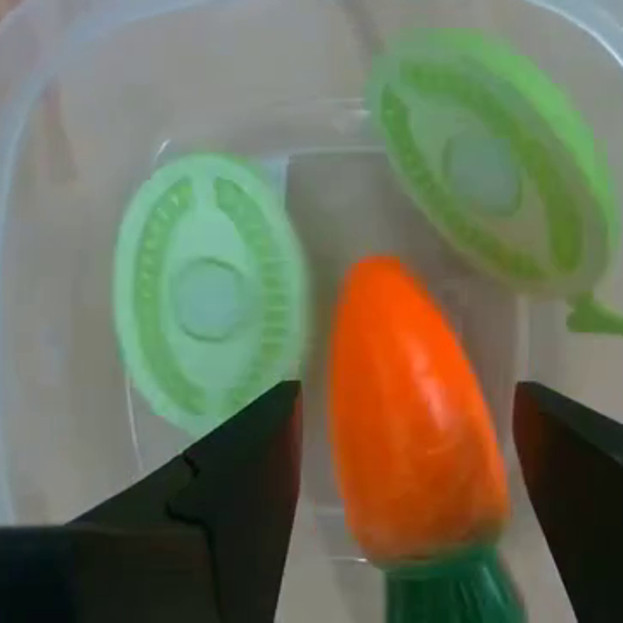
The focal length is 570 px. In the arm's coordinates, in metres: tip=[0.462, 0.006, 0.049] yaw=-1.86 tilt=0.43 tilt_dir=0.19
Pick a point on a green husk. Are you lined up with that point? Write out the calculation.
Green husk: at (454, 589)
Where the gripper would land: (425, 405)
Error right in the picture ~ 0.006 m
Error up in the picture ~ -0.034 m
Picture right, in the arm's axes = (cos(yaw), sin(yaw)) = (cos(-1.86), sin(-1.86)) = (-0.285, -0.958)
Picture up, in the arm's axes = (-sin(yaw), cos(yaw)) = (0.958, -0.285)
Move = error right * picture right + error up * picture up = 0.006 * (-0.285, -0.958) + (-0.034) * (0.958, -0.285) = (-0.034, 0.004) m
New position = tip + move = (0.462, 0.006) + (-0.034, 0.004) = (0.428, 0.010) m
Distance to move = sqrt((-0.034)**2 + 0.004**2) = 0.034 m
Lined up (within 0.02 m)? 0.034 >= 0.02, so no
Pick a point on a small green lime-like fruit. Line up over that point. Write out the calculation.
Small green lime-like fruit: at (208, 256)
Where the gripper would land: (425, 405)
Error right in the picture ~ -0.057 m
Error up in the picture ~ 0.032 m
Picture right, in the arm's axes = (cos(yaw), sin(yaw)) = (cos(-1.86), sin(-1.86)) = (-0.285, -0.958)
Picture up, in the arm's axes = (-sin(yaw), cos(yaw)) = (0.958, -0.285)
Move = error right * picture right + error up * picture up = -0.057 * (-0.285, -0.958) + 0.032 * (0.958, -0.285) = (0.047, 0.045) m
New position = tip + move = (0.462, 0.006) + (0.047, 0.045) = (0.509, 0.051) m
Distance to move = sqrt(0.047**2 + 0.045**2) = 0.065 m
Lined up already (within 0.02 m)? 0.065 >= 0.02, so no
